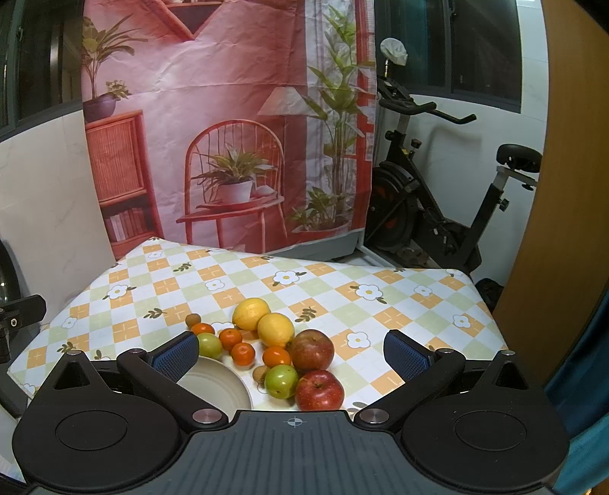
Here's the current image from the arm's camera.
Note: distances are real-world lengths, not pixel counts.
- Euclidean the point at column 265, row 309–the point at column 261, row 343: 5.8 centimetres.
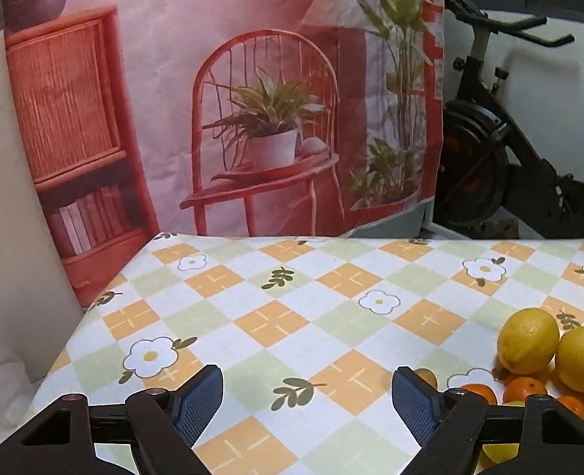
- Euclidean the point at column 491, row 264–the point at column 75, row 87: 72.8 centimetres.
